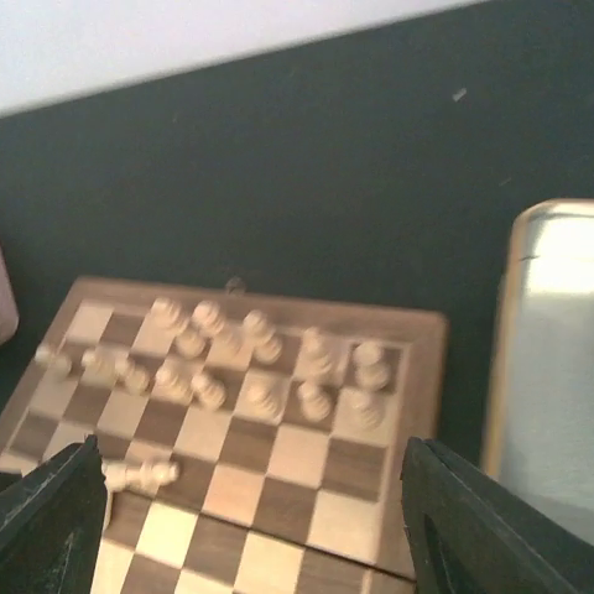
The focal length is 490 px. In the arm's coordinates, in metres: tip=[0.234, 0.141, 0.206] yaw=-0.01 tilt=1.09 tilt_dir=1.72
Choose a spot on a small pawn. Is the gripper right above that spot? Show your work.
Small pawn: at (316, 407)
Going straight down, the gripper lands at: (355, 567)
Gap right in the image: about -0.011 m
Gap up in the image: about 0.078 m
Image right, in the arm's axes = (cos(yaw), sin(yaw)) = (cos(-0.01), sin(-0.01)) = (1.000, -0.010)
Image up, in the arm's axes = (-sin(yaw), cos(yaw)) = (0.010, 1.000)
Move = gap right * image right + gap up * image up = -0.011 * (1.000, -0.010) + 0.078 * (0.010, 1.000) = (-0.010, 0.078) m
Goal = tip + move = (0.234, 0.141) + (-0.010, 0.078) = (0.224, 0.219) m
Length of the move = sqrt((-0.010)^2 + 0.078^2) = 0.079 m
Lined up (within 0.02 m)? 0.079 >= 0.02, so no
